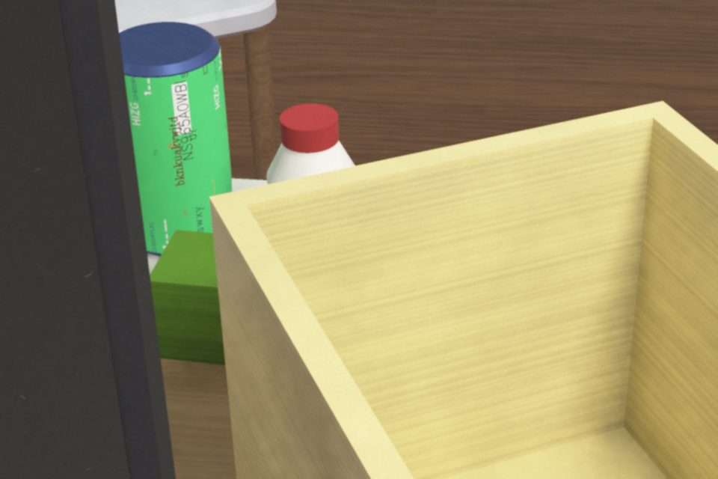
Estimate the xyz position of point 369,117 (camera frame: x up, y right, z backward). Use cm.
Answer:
(19.5, 1.7, -228.9)

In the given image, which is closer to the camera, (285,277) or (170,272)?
(285,277)

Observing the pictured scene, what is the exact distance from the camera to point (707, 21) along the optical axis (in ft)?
8.422

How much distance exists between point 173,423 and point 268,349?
0.209 metres

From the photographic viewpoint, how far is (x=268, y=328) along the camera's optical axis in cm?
50.2

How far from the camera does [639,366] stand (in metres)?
0.657

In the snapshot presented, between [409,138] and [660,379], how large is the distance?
1.603 m

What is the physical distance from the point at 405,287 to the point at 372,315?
0.059 feet

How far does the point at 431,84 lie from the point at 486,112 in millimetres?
134

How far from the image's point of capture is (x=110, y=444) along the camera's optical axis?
1.223 feet

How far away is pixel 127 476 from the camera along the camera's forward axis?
1.239 ft

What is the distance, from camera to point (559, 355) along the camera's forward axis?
2.119ft

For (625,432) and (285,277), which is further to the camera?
(625,432)

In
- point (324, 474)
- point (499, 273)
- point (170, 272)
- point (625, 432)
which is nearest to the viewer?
point (324, 474)

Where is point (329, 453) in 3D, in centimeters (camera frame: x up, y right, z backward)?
(-6.8, -0.9, -45.6)

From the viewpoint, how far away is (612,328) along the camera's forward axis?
2.131 feet

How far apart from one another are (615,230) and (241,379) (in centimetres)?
17.7

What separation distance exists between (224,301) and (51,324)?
0.212 meters

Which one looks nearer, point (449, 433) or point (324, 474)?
point (324, 474)

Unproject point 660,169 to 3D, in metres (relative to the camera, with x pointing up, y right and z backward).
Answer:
(0.029, 0.126, -0.600)

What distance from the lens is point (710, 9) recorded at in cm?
261.1

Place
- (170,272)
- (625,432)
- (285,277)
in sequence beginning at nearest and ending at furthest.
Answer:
(285,277) → (625,432) → (170,272)

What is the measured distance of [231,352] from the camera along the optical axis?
0.577 metres
